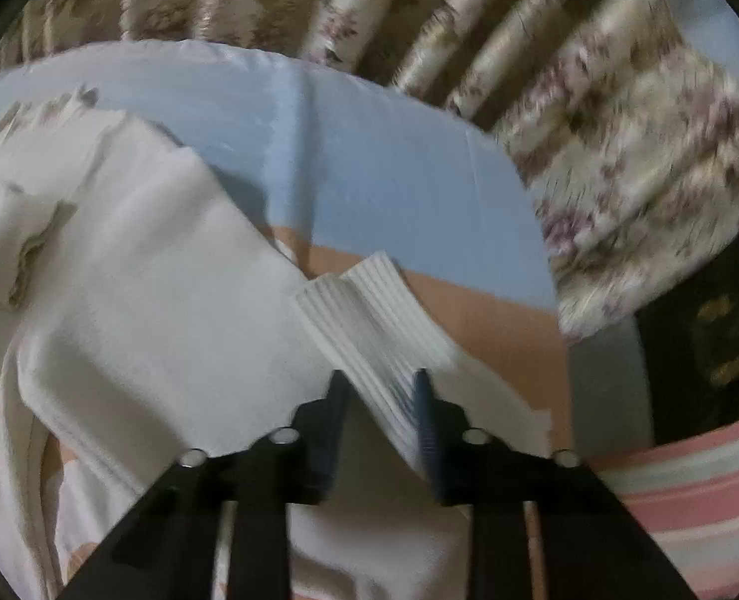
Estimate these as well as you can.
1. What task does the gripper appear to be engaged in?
It appears to be handling a piece of clothing, possibly in order to fold or arrange it.
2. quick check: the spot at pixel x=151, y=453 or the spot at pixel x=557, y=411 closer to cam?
spot at pixel x=151, y=453
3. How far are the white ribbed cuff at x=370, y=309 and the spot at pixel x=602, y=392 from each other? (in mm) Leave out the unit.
745
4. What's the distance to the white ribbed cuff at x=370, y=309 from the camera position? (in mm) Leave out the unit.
134
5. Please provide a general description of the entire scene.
A white garment with ribbed trim lies on a padded surface covered in light blue, orange-brown and white fabric. Gathered floral fabric runs along the top and right of the view, and a pink and white striped material is visible at the lower right. Two dark gripper fingers extend into the view from the bottom.
